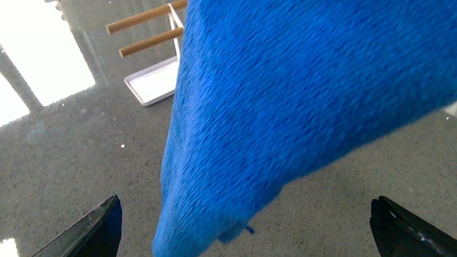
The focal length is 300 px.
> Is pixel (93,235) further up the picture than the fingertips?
no
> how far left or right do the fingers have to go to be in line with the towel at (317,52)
17 mm right
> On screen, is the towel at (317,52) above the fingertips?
yes
